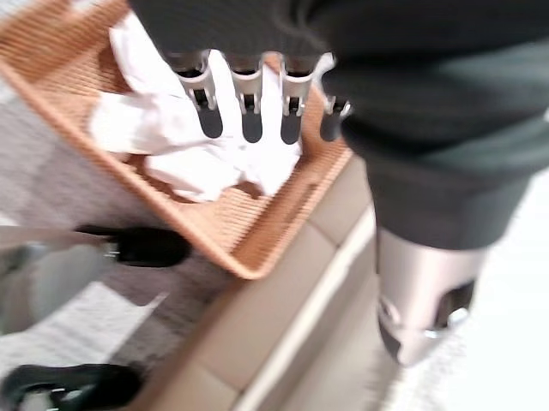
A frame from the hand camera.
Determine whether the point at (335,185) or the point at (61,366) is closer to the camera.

the point at (335,185)

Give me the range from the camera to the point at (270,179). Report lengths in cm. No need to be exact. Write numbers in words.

forty-seven centimetres

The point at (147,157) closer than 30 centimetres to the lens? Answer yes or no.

no

